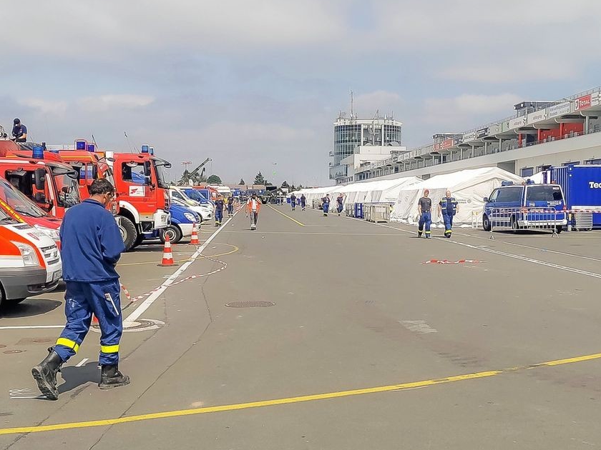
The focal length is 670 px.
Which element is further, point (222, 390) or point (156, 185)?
point (156, 185)

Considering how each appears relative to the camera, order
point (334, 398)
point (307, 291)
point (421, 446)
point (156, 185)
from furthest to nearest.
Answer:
point (156, 185) → point (307, 291) → point (334, 398) → point (421, 446)

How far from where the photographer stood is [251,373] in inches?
260

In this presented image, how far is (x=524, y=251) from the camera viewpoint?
2009 cm

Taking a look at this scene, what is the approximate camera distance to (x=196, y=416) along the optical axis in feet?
17.5

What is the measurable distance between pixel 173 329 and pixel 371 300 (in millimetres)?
3534

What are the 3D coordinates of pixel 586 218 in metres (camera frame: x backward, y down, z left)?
(-29.85, -0.31, -13.07)

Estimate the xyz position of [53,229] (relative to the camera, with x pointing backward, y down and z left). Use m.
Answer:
(-11.30, 0.08, 4.09)

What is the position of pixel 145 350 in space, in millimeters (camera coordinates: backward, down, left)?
(-7712, 1431, 1761)

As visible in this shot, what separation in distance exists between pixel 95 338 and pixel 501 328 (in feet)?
16.9

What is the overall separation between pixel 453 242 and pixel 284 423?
20114 millimetres

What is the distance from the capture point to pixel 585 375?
633cm

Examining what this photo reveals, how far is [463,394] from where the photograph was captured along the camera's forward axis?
578 centimetres

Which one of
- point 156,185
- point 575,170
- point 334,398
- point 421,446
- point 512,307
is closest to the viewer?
point 421,446

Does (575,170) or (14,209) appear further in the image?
(575,170)

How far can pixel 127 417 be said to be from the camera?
17.6 ft

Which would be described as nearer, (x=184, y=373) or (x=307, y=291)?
(x=184, y=373)

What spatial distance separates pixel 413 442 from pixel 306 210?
240 feet

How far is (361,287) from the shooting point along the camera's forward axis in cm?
1245

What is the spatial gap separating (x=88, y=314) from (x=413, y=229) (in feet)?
97.9

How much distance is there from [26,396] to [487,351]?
15.5 ft

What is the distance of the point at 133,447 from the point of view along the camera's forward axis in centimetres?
470

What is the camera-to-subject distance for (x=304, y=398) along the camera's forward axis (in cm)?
574
